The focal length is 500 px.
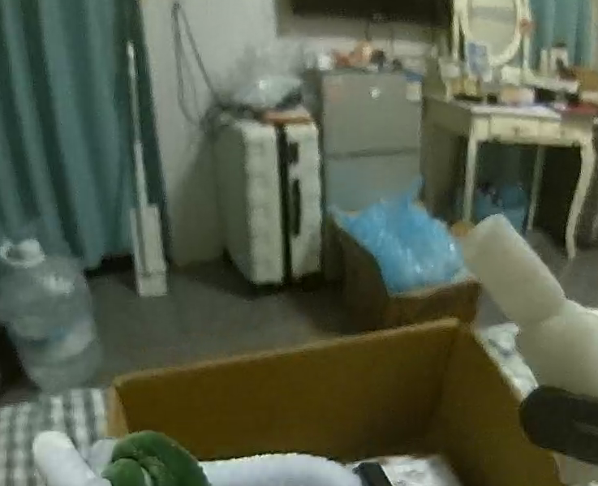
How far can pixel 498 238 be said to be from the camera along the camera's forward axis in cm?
13.6

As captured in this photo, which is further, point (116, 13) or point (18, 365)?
point (116, 13)

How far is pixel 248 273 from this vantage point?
1768 millimetres

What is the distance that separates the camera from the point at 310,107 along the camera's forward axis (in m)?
1.63

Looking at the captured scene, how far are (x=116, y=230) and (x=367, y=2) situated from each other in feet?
4.48

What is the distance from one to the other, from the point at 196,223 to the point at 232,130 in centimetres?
51.4

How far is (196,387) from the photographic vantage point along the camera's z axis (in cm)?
25.6

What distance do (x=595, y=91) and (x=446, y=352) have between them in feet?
7.21

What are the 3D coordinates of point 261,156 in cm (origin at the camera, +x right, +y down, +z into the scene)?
(-11.1, -27.4, 155.9)

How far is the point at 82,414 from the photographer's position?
1.113ft

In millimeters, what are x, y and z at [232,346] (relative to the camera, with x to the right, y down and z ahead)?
(-206, 323, 1530)

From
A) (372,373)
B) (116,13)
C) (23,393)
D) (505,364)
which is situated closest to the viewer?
(372,373)

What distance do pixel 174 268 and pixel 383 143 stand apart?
0.97 m

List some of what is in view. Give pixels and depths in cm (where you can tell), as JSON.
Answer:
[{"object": "open cardboard box", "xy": [278, 393], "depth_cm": 27.3}, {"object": "suitcase", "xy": [270, 199], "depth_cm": 162.4}, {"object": "water jug", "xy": [47, 312]}]

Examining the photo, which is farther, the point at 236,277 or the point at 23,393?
the point at 236,277

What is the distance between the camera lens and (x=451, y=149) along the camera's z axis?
1.92 m

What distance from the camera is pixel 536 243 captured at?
222.7 centimetres

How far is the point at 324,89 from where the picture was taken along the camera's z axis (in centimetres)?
157.8
